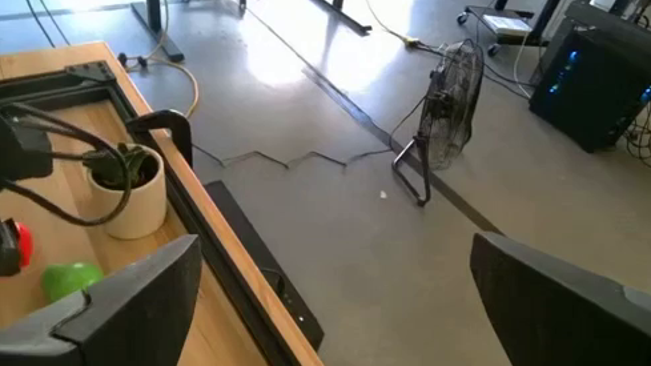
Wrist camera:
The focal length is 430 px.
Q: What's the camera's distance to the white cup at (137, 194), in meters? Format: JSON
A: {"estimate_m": 0.422}
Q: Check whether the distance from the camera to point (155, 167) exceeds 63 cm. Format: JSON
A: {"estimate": false}
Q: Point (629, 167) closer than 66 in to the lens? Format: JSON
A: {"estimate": false}
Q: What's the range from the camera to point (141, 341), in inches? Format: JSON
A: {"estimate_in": 2.9}
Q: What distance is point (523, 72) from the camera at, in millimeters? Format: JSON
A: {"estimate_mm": 3041}
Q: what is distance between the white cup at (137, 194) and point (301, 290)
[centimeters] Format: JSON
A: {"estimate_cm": 110.1}
